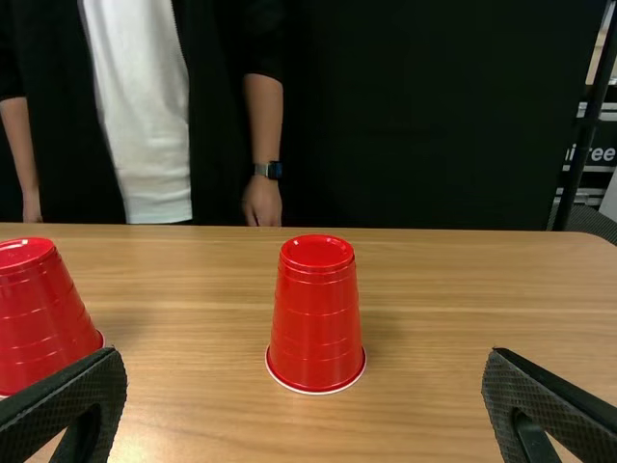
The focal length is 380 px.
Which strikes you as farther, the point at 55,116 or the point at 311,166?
the point at 311,166

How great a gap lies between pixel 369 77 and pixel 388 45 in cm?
7.0

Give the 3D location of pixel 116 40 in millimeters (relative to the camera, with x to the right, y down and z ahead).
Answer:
(-284, -296, 566)

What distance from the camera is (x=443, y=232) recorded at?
24.54 inches

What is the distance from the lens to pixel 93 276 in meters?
0.496

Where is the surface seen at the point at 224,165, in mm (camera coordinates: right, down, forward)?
(-134, -117, 644)

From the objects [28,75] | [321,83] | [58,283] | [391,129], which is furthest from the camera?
[391,129]

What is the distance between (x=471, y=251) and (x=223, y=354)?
1.309 feet

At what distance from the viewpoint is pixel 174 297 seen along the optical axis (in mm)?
452

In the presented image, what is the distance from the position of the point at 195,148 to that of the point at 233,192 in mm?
100

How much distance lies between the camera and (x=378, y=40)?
2.424 feet

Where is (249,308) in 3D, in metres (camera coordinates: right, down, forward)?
(-0.061, 0.087, 0.433)

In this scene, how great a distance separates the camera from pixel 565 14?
74.8 centimetres

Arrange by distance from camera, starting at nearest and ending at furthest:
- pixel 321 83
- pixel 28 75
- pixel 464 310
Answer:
pixel 464 310 → pixel 28 75 → pixel 321 83

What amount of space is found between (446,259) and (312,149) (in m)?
0.389

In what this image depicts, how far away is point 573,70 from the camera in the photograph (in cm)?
80.2

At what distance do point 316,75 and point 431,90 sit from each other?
24.8cm

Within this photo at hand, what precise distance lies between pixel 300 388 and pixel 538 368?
0.892 feet

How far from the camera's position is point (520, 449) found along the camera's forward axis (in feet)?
0.259

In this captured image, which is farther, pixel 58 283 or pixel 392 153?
pixel 392 153

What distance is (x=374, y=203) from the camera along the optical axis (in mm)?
882

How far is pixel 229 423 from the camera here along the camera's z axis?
0.291m

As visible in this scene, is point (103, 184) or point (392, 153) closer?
point (103, 184)
